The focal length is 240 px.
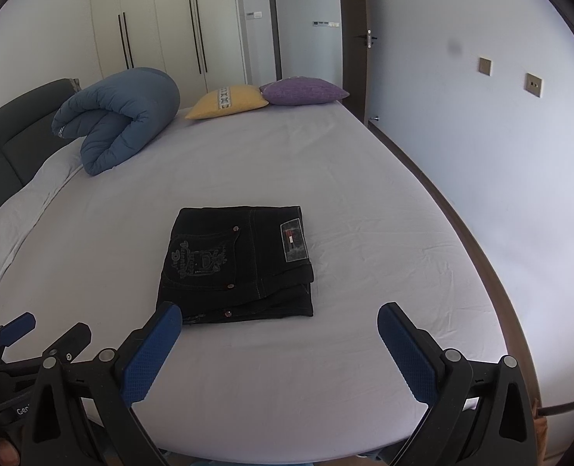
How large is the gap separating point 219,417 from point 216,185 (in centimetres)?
50.8

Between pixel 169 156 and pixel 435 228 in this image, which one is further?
pixel 169 156

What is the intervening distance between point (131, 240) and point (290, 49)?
3559 mm

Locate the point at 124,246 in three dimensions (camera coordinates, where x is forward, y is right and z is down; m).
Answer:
(0.444, -0.363, 0.026)

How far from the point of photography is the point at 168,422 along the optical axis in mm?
215

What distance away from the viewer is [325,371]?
0.274m

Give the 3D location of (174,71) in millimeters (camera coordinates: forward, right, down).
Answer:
(2056, -1269, -1885)

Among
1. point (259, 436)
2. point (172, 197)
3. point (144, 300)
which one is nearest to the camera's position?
point (259, 436)

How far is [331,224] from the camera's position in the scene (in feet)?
1.511

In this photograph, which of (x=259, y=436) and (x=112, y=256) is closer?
(x=259, y=436)

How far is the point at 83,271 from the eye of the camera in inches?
15.53

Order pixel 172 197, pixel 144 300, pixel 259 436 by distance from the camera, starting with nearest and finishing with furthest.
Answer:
pixel 259 436, pixel 144 300, pixel 172 197

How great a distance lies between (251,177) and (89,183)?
2.528ft

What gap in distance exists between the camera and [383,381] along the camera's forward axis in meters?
0.257

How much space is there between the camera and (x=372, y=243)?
426 mm

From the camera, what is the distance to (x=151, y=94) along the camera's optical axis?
39.49 inches

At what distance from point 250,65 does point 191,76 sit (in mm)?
812

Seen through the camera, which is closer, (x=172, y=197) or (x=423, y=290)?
(x=423, y=290)

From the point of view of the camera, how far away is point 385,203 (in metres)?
0.510

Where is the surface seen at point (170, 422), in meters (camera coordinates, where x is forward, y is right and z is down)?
(0.216, -0.156, 0.254)

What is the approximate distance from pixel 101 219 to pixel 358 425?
2.461ft

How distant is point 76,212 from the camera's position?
1.917 ft

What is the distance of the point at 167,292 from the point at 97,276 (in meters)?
0.206
